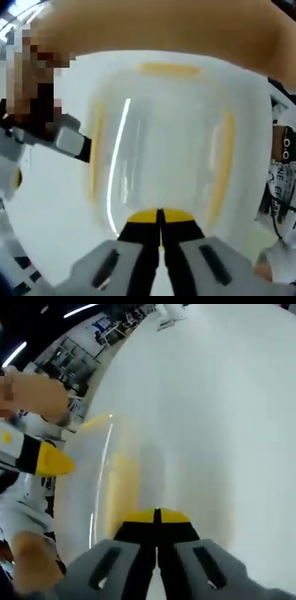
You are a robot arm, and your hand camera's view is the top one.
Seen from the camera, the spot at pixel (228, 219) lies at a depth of 17.7 centimeters.
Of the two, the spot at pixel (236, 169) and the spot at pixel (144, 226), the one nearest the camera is the spot at pixel (144, 226).
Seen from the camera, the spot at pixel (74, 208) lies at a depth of 22.5 centimeters.
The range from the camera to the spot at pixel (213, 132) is 18.1 centimeters.
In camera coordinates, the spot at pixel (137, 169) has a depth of 20.0 centimeters.
